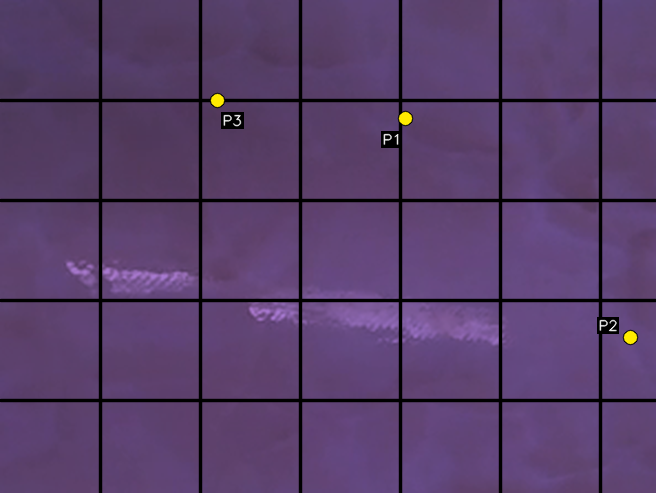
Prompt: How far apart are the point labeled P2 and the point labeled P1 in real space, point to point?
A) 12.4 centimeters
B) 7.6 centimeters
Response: B

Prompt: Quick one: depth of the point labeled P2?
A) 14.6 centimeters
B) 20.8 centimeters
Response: B

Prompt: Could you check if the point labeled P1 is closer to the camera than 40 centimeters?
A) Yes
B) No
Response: A

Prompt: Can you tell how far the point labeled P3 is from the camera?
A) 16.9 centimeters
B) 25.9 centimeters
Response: A

